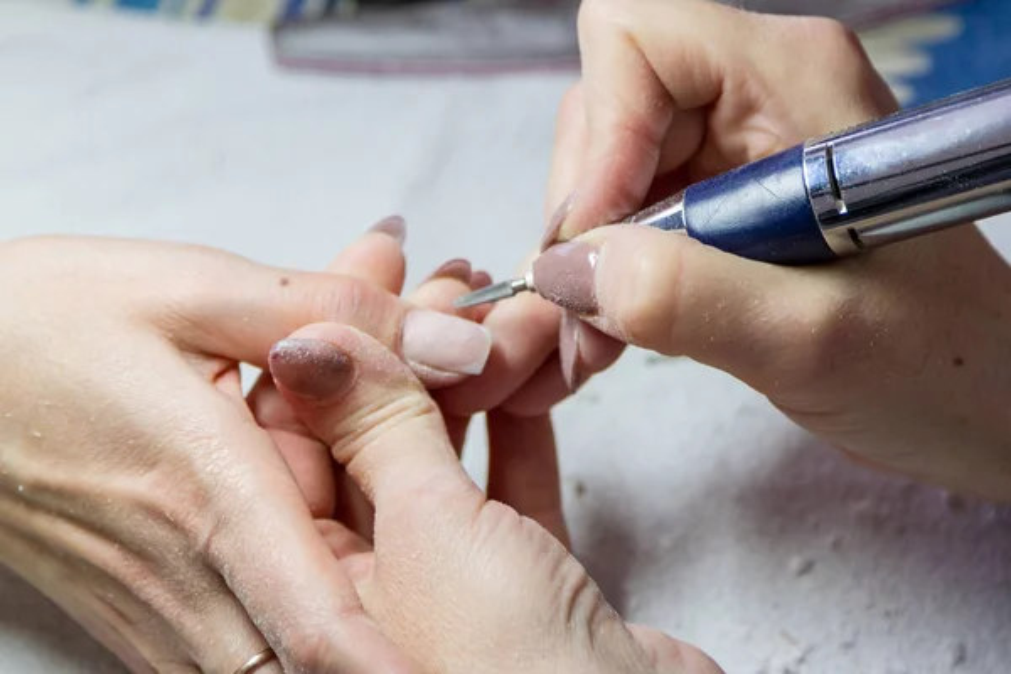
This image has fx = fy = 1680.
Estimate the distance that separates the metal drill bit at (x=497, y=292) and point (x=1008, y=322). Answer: approx. 8.5 cm
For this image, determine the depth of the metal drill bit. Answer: approx. 28.6 cm
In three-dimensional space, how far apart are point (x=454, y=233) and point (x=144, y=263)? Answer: approx. 10.0 cm
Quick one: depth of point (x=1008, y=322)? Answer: approx. 27.8 cm
